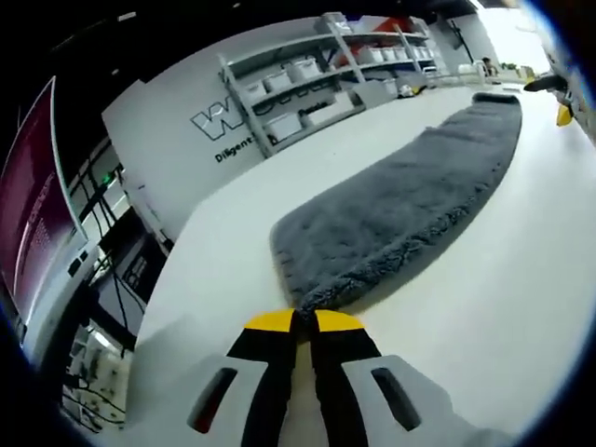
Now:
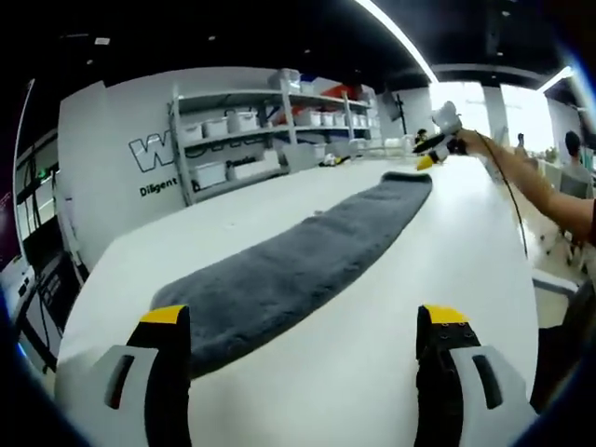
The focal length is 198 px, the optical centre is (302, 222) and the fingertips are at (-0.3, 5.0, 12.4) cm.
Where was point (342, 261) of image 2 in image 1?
[484, 162]
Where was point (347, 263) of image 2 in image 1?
[491, 163]
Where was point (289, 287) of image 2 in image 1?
[443, 188]
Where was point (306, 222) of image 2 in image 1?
[425, 134]
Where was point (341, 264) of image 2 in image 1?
[485, 164]
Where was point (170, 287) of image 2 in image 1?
[293, 215]
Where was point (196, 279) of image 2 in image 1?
[326, 198]
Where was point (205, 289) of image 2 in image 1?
[343, 203]
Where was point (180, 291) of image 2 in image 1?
[308, 214]
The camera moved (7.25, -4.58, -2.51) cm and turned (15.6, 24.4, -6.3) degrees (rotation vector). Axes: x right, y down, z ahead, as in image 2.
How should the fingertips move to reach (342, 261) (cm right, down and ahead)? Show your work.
Match in image 1: (484, 162)
Lens distortion: too large to triangulate
Depth by eye ≈ 24.0 cm
Right of the camera ≈ 5.0 cm
Down from the camera ≈ 4.8 cm
Offset = (right, down, depth) − fingertips = (5.0, 4.8, 24.0) − (-0.3, 5.0, 12.4) = (5.3, -0.2, 11.6) cm
Between the fingers? no
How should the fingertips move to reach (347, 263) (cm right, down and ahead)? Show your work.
Match in image 1: (491, 163)
Lens distortion: too large to triangulate
Depth by eye ≈ 23.4 cm
Right of the camera ≈ 5.6 cm
Down from the camera ≈ 4.9 cm
Offset = (right, down, depth) − fingertips = (5.6, 4.9, 23.4) − (-0.3, 5.0, 12.4) = (5.9, -0.1, 11.0) cm
Between the fingers? no
